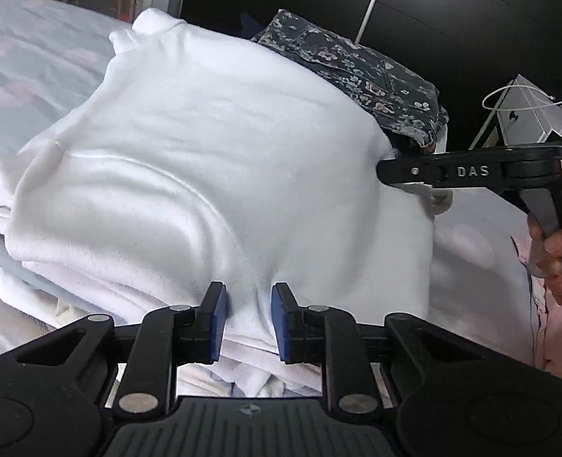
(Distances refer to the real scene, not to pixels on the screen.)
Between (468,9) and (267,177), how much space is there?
1280 millimetres

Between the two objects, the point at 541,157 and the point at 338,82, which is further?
the point at 338,82

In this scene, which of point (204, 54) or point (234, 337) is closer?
point (234, 337)

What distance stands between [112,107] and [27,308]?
0.463 ft

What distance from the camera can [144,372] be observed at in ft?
0.231

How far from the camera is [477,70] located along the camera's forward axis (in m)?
1.142

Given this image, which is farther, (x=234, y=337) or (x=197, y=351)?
(x=234, y=337)

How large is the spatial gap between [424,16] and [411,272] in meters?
1.253

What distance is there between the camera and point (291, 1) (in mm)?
1248

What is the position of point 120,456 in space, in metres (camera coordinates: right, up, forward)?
(-0.024, -0.037, 0.047)

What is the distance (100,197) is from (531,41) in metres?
1.420

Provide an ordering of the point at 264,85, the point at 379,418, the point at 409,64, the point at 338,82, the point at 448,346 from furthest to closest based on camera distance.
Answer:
the point at 409,64, the point at 338,82, the point at 264,85, the point at 448,346, the point at 379,418

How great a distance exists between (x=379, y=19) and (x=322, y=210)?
4.189 feet

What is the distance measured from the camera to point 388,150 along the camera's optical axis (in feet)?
0.882

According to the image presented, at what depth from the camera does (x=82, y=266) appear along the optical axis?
139 millimetres

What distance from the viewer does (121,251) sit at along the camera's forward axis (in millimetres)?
144

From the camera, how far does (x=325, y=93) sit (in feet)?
0.851

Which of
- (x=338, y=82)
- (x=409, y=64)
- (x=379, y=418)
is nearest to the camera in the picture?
(x=379, y=418)

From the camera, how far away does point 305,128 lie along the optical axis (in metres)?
0.236

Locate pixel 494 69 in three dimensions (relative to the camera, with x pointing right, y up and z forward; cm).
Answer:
(79.3, 56.0, 110.8)

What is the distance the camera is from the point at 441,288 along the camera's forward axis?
387 mm

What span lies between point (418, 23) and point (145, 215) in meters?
1.330

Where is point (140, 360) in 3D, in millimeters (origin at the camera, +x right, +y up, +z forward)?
(-30, -30, 75)
